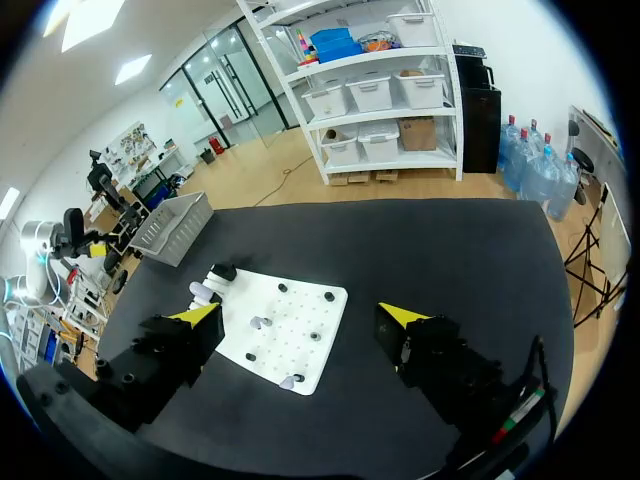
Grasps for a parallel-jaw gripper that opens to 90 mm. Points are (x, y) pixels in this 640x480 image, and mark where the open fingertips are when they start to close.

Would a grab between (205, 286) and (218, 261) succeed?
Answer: No

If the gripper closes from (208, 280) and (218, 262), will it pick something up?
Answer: No

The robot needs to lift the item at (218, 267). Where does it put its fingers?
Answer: [[215, 287], [232, 260]]

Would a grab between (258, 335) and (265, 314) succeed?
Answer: Yes

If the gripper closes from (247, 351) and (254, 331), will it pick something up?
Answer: No

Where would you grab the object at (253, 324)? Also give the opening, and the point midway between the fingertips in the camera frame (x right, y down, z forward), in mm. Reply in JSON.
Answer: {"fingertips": [[248, 337], [281, 311]], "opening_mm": 66, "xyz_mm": [-62, 134, 285]}

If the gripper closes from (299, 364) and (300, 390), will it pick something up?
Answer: Yes

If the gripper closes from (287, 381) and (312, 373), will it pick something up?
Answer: No

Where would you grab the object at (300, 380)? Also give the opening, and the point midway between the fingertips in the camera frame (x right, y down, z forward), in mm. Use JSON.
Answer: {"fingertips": [[298, 389], [300, 366]], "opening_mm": 32, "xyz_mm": [-10, 182, 220]}

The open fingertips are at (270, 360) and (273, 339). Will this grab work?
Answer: No

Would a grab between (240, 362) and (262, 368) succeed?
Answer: No

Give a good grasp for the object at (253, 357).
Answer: [[250, 368], [255, 348]]

